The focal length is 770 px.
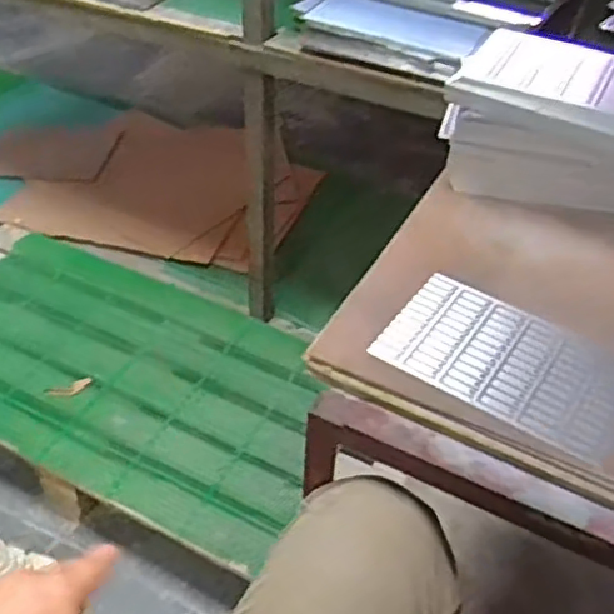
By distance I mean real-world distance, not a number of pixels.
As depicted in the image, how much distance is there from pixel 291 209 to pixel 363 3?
0.729 m

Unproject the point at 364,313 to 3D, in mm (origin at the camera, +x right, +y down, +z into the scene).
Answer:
(49, 5, 660)

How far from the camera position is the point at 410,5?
1271mm

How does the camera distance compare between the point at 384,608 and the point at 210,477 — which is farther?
the point at 210,477

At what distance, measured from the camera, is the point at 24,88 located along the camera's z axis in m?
2.209

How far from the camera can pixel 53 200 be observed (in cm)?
194.1

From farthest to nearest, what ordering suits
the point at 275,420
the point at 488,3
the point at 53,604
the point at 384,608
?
the point at 275,420 > the point at 488,3 > the point at 384,608 > the point at 53,604

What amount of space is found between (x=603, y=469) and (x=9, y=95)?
2.106 m

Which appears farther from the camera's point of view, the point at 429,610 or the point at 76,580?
the point at 429,610

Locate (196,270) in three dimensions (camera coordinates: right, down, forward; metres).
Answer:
(-0.243, -0.080, 1.701)

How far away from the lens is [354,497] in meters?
0.594

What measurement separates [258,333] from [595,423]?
996 mm

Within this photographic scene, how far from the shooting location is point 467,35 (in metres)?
1.193

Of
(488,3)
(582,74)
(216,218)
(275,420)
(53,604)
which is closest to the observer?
(53,604)

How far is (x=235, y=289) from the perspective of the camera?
64.67 inches

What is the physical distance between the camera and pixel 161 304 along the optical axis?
1.602 m

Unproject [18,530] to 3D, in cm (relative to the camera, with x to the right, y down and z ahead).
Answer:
(-50.0, 38.6, 135.6)

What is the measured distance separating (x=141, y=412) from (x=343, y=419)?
33.48 inches

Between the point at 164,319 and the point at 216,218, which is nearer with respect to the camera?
the point at 164,319

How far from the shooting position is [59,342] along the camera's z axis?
151.0cm

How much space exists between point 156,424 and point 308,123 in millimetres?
978

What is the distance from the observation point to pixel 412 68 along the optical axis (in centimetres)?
110.4

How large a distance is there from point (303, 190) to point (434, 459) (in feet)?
4.723
